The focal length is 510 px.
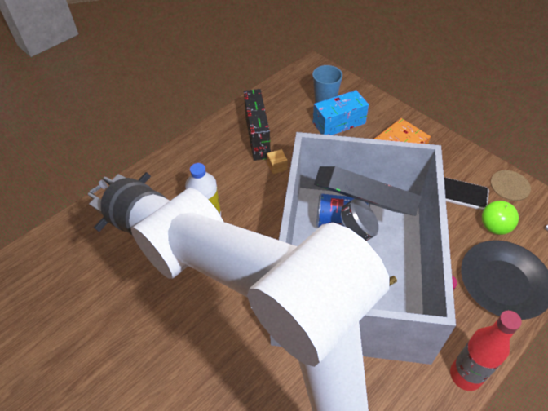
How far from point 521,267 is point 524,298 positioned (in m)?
0.07

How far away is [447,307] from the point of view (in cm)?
81.9

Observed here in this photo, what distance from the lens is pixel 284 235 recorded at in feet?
2.99

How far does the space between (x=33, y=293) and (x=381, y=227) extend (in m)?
0.73

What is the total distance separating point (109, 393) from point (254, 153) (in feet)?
2.00

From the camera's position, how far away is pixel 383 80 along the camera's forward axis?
9.331 ft

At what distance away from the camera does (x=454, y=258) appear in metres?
1.07

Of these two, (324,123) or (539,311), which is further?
(324,123)

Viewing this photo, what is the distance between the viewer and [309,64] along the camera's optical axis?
1.48 m

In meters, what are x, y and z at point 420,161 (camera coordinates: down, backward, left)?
(-0.092, -1.069, -0.310)

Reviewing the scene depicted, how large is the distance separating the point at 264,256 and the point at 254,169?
0.82m

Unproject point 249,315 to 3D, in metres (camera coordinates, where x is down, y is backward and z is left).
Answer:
(0.215, -1.002, 0.047)

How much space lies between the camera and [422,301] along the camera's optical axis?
100.9 cm

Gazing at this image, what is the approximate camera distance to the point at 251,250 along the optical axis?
447 millimetres

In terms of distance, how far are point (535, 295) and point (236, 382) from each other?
614 millimetres

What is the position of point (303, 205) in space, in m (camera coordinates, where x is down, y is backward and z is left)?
(-0.001, -1.163, -0.068)

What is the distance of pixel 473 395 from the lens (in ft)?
2.95

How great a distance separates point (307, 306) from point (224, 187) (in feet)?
2.83

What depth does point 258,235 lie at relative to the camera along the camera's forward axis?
47.7cm
